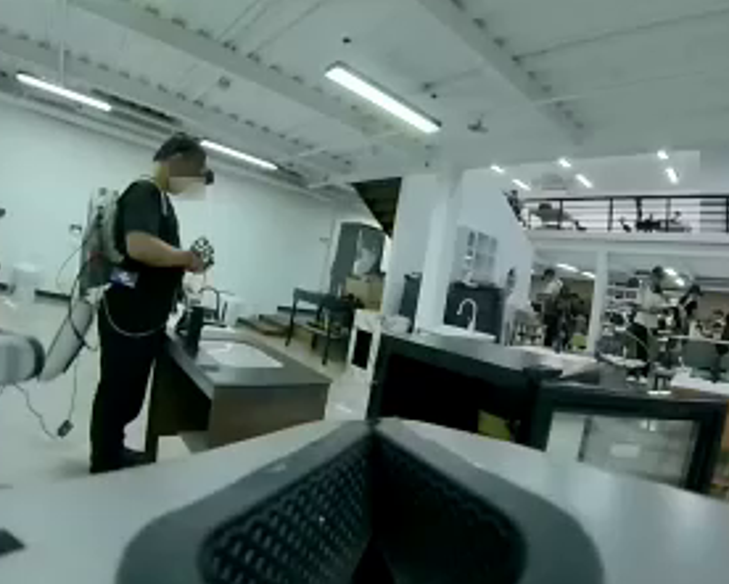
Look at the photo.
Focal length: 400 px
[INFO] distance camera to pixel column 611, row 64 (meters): 2.17
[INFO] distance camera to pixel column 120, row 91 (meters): 3.86
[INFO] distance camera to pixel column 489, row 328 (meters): 4.37
